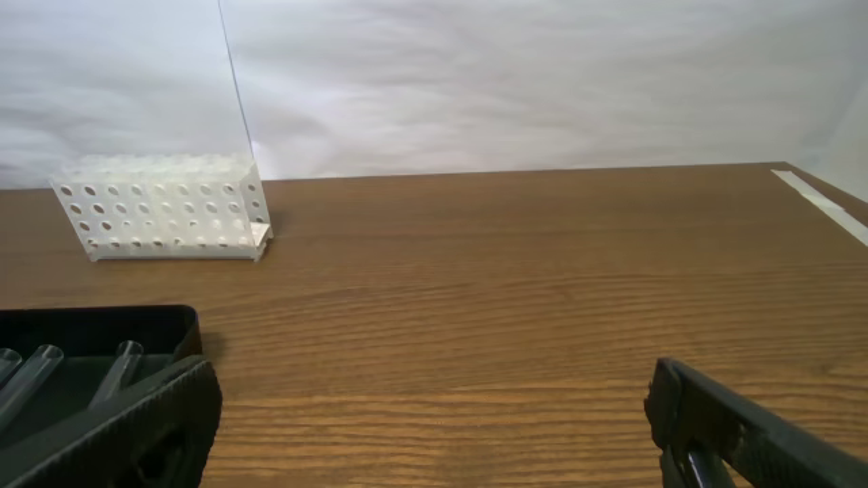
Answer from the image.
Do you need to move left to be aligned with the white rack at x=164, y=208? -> yes
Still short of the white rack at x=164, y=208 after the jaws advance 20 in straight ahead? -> no
